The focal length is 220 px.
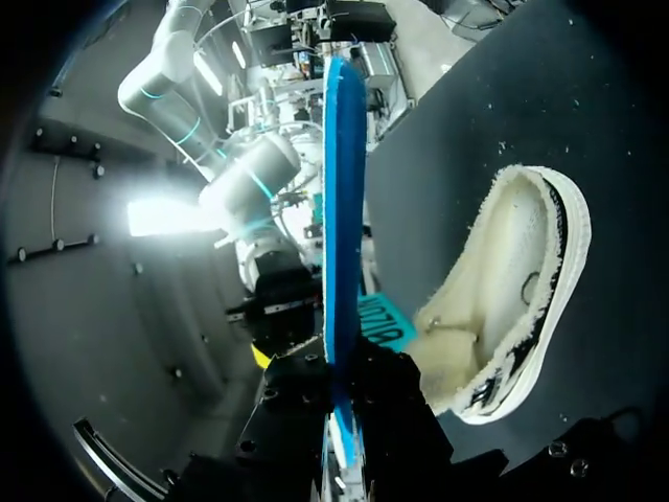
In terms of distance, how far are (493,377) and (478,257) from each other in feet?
0.286

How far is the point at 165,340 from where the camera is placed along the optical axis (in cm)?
209.1

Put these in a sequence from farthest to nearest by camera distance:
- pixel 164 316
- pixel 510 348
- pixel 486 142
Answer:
pixel 164 316 → pixel 486 142 → pixel 510 348

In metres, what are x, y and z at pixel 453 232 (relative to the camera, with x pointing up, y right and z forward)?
(0.030, 0.140, 0.249)

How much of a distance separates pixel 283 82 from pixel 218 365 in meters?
4.176

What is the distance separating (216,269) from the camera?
3680 millimetres

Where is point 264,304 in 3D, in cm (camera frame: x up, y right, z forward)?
(-4.9, -7.8, 21.7)

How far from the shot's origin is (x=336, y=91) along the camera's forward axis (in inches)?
1.97

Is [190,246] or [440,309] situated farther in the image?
[190,246]

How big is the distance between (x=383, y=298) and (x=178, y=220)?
2201 mm

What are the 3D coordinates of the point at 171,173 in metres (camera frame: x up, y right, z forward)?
(1.249, -2.506, 2.399)

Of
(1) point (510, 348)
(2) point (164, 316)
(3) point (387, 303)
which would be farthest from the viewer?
(2) point (164, 316)

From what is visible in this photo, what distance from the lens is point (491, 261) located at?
0.465 ft

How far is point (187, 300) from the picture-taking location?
2.747m

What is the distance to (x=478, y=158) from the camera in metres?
0.168

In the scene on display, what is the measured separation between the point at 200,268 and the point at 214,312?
83.6cm

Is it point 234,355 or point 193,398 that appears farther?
point 234,355

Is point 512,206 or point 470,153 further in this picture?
point 470,153

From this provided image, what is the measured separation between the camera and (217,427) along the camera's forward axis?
222.4 centimetres

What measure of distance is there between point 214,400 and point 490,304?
404.8cm

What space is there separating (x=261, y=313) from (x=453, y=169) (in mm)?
266

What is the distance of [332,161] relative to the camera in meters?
0.059

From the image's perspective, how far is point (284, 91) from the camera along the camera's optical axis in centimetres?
154.6
